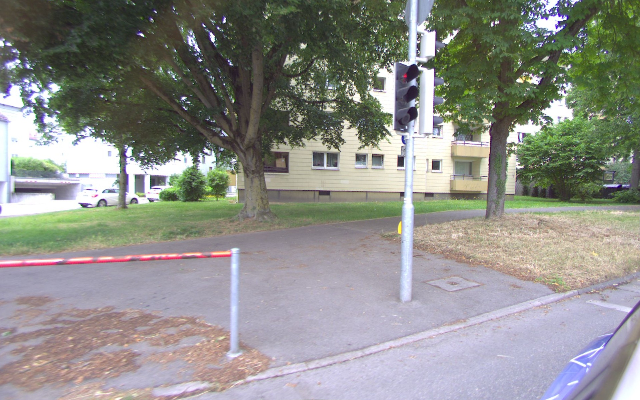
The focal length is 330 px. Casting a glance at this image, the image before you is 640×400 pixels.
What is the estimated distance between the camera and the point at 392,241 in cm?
851

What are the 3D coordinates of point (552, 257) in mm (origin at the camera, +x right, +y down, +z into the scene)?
(4499, 1113, 6283)

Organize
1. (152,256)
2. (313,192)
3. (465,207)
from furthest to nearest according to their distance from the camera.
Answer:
(313,192)
(465,207)
(152,256)

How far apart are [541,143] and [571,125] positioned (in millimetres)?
2466

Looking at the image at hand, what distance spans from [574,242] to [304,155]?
16.2 meters

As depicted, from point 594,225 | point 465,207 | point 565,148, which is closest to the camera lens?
point 594,225

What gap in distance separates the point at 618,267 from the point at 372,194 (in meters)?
17.4

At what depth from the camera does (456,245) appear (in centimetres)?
744

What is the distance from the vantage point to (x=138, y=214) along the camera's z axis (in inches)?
565

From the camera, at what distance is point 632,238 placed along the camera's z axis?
8.10m

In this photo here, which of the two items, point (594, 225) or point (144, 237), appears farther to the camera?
point (594, 225)

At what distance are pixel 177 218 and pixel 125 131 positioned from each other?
139 inches

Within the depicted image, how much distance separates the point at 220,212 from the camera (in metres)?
15.3

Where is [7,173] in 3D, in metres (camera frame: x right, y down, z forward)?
(-28.99, -2.04, 31.08)

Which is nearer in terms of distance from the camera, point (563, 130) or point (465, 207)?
point (465, 207)

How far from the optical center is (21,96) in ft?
38.1

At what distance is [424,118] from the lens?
4.58m

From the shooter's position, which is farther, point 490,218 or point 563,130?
point 563,130

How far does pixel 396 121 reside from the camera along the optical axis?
4325mm

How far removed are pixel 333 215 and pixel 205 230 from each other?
524cm

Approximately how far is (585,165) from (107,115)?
3023 centimetres

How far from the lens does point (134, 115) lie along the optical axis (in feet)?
38.6

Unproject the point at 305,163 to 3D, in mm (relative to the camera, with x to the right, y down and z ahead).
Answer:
(-651, -2114, 21942)
